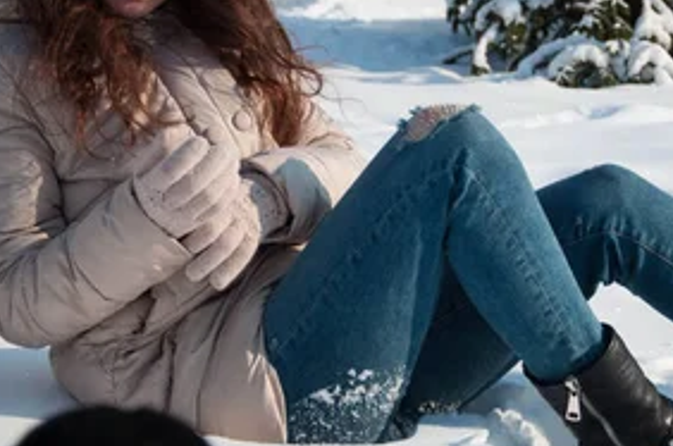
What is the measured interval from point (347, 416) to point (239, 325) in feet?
0.80

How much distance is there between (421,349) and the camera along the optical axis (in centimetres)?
285

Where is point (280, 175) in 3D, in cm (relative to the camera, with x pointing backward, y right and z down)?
(-275, -10, -9)

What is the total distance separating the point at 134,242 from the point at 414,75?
5.39m

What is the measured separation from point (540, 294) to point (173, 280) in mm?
630

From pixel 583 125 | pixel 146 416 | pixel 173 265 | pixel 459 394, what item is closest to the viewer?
pixel 146 416

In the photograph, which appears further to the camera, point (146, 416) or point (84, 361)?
point (84, 361)

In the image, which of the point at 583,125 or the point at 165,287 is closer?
the point at 165,287

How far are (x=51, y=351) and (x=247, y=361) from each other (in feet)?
1.31

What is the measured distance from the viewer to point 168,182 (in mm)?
2351

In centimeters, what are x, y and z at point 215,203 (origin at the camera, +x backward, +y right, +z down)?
(-240, -19, -3)

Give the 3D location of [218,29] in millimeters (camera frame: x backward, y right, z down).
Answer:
(-2769, -215, -353)

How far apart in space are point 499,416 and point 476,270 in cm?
43

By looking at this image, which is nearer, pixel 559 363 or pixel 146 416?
pixel 146 416

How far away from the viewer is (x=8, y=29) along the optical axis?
264 centimetres

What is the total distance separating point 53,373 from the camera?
287cm

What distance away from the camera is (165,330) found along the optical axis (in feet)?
8.71

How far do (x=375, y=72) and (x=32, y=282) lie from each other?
216 inches

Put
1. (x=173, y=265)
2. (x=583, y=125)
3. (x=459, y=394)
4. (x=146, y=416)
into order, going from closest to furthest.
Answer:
(x=146, y=416)
(x=173, y=265)
(x=459, y=394)
(x=583, y=125)

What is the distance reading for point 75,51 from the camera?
258 centimetres

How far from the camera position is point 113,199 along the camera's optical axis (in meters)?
2.40

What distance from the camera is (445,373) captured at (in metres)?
2.89

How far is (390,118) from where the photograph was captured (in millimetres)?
6374
